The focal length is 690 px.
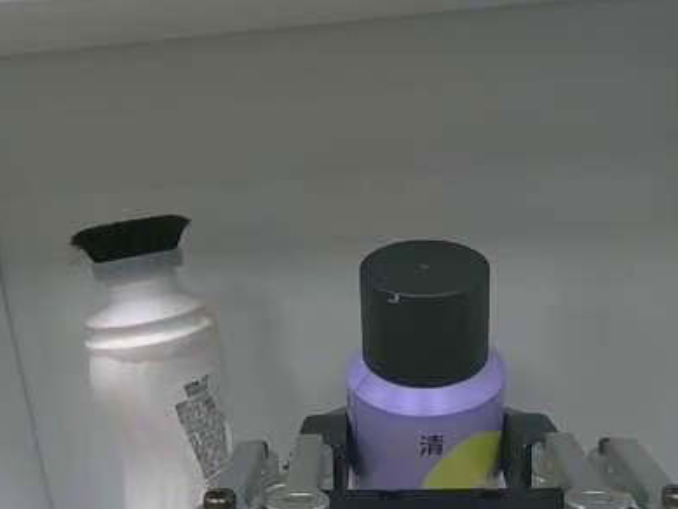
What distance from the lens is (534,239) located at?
0.804 ft

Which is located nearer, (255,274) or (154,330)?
(154,330)

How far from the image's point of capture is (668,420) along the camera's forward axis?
0.248 metres

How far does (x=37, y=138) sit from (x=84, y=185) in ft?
0.077

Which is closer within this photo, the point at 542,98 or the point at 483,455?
the point at 483,455

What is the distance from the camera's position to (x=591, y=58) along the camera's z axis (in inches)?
9.01

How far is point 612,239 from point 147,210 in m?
0.172

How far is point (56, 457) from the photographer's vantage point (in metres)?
0.289

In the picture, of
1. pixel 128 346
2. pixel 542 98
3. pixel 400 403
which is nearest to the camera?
pixel 400 403

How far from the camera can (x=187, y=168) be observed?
25.8 centimetres

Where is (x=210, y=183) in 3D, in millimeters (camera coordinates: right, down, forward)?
(-47, -26, 258)

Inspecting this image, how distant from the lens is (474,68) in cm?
23.5

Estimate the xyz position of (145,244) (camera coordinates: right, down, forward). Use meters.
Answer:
(-0.058, -0.003, 0.212)

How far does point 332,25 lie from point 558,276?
12.0 cm

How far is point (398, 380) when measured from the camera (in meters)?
0.178

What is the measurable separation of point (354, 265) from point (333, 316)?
0.84 inches

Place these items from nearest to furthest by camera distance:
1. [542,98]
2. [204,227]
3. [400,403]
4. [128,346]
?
[400,403] → [128,346] → [542,98] → [204,227]

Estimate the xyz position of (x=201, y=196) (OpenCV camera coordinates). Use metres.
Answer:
(-0.051, -0.022, 0.259)

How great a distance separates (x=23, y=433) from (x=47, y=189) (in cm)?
9.7

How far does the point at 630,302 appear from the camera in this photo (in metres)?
0.244

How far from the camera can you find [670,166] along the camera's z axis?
234mm

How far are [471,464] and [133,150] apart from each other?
0.165 m

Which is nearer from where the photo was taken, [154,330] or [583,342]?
[154,330]
